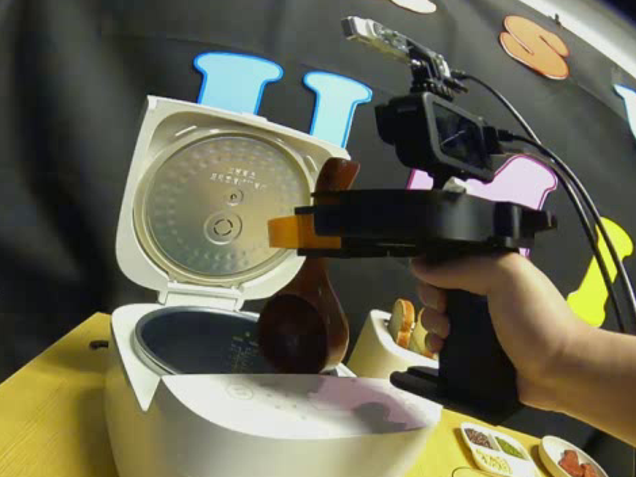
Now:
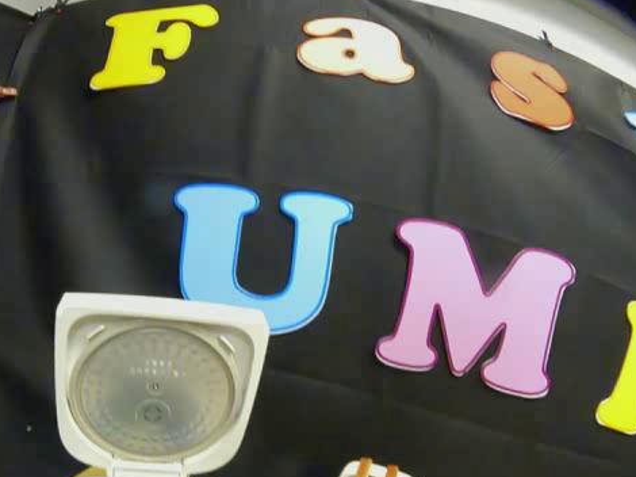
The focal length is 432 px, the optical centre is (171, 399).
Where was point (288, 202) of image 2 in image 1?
[312, 79]
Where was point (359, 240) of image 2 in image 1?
[373, 122]
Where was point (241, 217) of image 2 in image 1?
[263, 84]
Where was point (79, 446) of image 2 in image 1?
[135, 266]
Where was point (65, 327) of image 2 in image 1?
[152, 127]
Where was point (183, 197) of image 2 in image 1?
[203, 60]
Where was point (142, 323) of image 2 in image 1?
[233, 128]
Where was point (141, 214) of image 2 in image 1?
[154, 72]
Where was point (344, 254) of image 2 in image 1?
[360, 129]
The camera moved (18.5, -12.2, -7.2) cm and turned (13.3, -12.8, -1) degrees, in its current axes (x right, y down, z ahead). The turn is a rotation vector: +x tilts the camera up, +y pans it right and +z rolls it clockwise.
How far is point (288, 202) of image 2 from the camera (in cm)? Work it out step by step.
Same point in image 1: (312, 79)
Lens distortion: too large to triangulate
Estimated depth: about 68.2 cm
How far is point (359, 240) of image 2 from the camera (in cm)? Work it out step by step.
Same point in image 1: (373, 122)
Lens distortion: too large to triangulate
Estimated depth: about 66.0 cm
